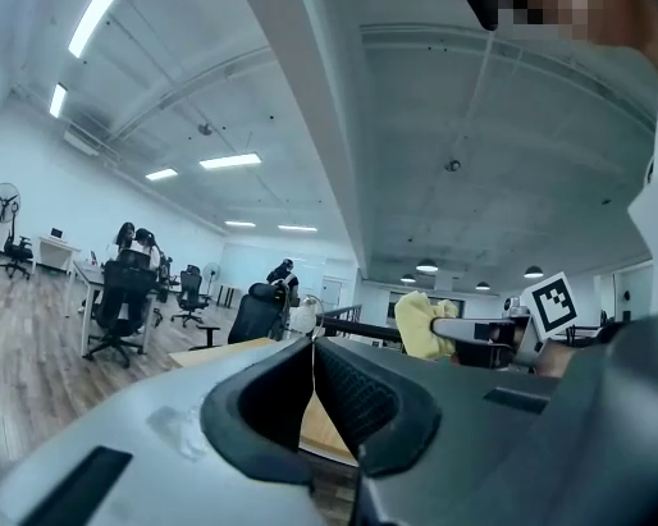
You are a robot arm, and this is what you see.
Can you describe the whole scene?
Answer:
The photo looks out over a large room with a wood-look floor, pale walls and a high white ceiling with bright lights. People are among desks and black office chairs on the left and in the middle. Dark gripper jaws fill the bottom of the view, and on the right another device with a square marker is by a soft yellow item.
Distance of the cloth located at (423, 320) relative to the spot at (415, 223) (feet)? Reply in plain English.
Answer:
Straight-line distance, the spot at (415, 223) to the cloth located at (423, 320): 17.5 ft.
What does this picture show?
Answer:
It shows a wide-angle view from a gripper in a large open office, with another gripper-like device holding a yellow cloth-like item on the right.
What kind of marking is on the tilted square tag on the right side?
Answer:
It has a black and white blocky pattern, like a printed square code marker.
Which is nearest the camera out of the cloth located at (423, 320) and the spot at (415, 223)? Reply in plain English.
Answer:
In the comparison between the cloth located at (423, 320) and the spot at (415, 223), the closer to the camera is the cloth located at (423, 320).
